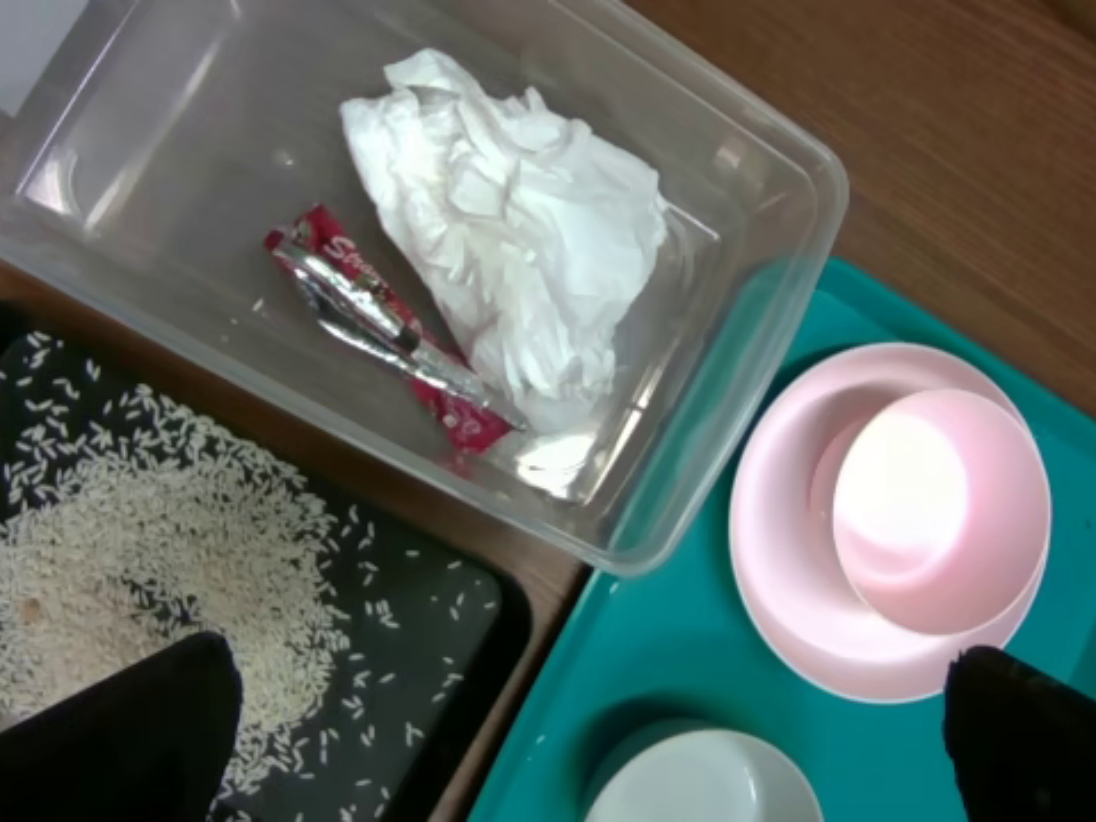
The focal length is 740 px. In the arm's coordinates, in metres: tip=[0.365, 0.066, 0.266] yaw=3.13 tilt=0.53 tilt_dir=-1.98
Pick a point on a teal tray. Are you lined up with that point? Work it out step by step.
Teal tray: at (656, 658)
Spot straight below the gripper: (485, 519)
Gap right in the image ≈ 0.094 m
Gap up in the image ≈ -0.083 m
Image right, in the arm's axes = (cos(yaw), sin(yaw)) = (cos(3.13), sin(3.13)) = (-1.000, 0.012)
Image up, in the arm's axes = (-sin(yaw), cos(yaw)) = (-0.012, -1.000)
Move = gap right × image right + gap up × image up = 0.094 × (-1.000, 0.012) + (-0.083) × (-0.012, -1.000) = (-0.093, 0.084) m
New position = tip + move = (0.365, 0.066) + (-0.093, 0.084) = (0.272, 0.150) m
Length of the move = √((-0.093)² + 0.084²) = 0.125 m
Lined up (within 0.02 m)? 0.125 ≥ 0.02, so no
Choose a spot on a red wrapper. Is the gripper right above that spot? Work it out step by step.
Red wrapper: at (473, 425)
Spot straight below the gripper: (485, 519)
Gap right in the image ≈ 0.000 m
Gap up in the image ≈ 0.034 m
Image right, in the arm's axes = (cos(yaw), sin(yaw)) = (cos(3.13), sin(3.13)) = (-1.000, 0.012)
Image up, in the arm's axes = (-sin(yaw), cos(yaw)) = (-0.012, -1.000)
Move = gap right × image right + gap up × image up = 0.000 × (-1.000, 0.012) + 0.034 × (-0.012, -1.000) = (0.000, -0.034) m
New position = tip + move = (0.365, 0.066) + (0.000, -0.034) = (0.365, 0.032) m
Length of the move = √(0.000² + (-0.034)²) = 0.034 m
Lined up (within 0.02 m)? 0.034 ≥ 0.02, so no
